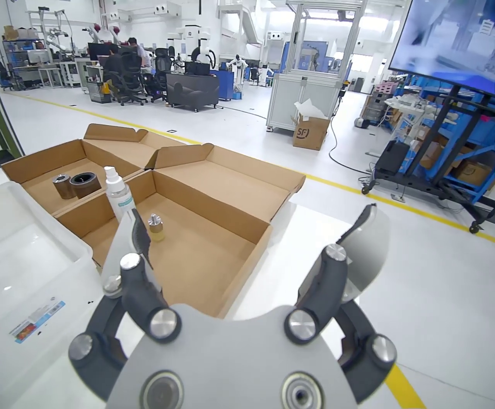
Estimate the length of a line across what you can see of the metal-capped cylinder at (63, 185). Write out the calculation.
Physical size ≈ 6.1 cm
Endpoints: (60, 174), (67, 199)
Size in the image = √((67 − 60)² + (199 − 174)²) = 26 px
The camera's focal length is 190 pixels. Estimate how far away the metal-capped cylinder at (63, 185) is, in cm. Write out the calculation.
Depth = focal length × physical size ÷ size in the image = 190 × 6.1 ÷ 26 = 44.6 cm
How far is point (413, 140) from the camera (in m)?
1.760
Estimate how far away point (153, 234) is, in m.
0.365
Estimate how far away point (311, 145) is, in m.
2.417
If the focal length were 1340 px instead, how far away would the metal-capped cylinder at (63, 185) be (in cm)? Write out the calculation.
Depth = focal length × physical size ÷ size in the image = 1340 × 6.1 ÷ 26 = 314.4 cm
